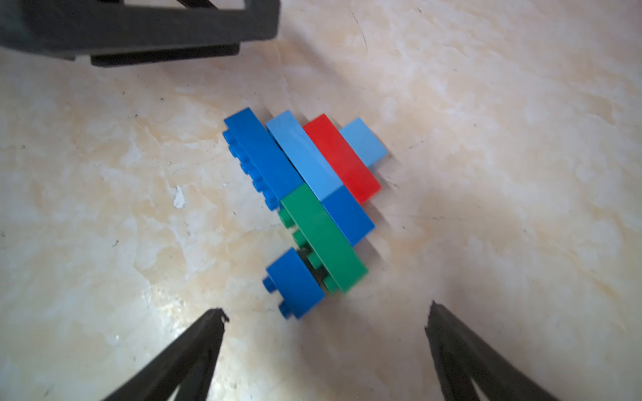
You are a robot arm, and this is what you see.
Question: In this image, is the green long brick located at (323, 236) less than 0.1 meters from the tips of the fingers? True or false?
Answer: True.

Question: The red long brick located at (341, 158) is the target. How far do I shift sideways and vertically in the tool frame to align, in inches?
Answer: It's 0.4 inches right and 1.7 inches up.

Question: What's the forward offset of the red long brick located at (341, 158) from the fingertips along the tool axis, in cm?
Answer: Something like 8.3 centimeters.

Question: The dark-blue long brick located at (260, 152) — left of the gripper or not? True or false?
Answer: True.

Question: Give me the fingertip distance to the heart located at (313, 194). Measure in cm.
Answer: Estimated at 7.1 centimeters.

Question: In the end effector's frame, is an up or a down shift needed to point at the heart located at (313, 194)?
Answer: It's up.

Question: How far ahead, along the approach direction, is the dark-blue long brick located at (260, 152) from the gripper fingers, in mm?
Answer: 81 millimeters in the pointing direction.

